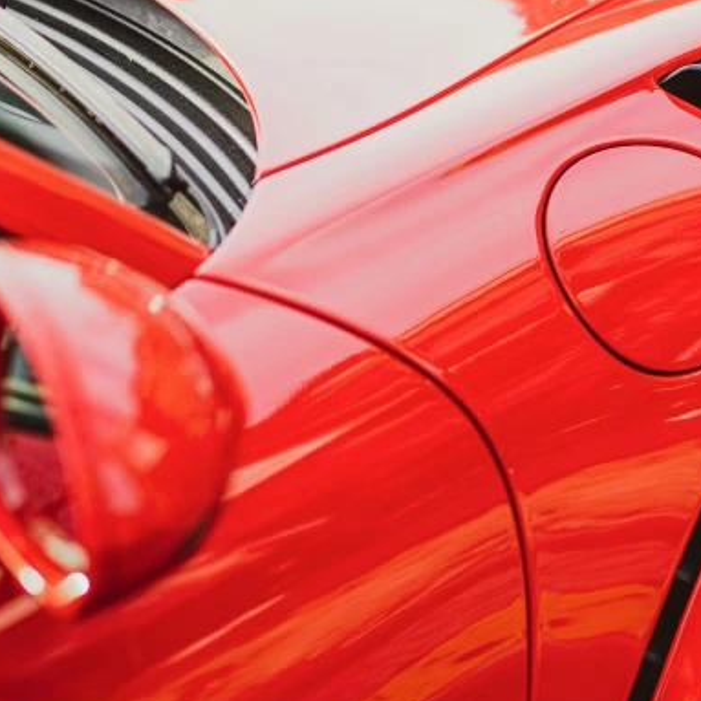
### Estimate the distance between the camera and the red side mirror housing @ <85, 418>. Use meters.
The red side mirror housing @ <85, 418> sits about 1.080 m away.

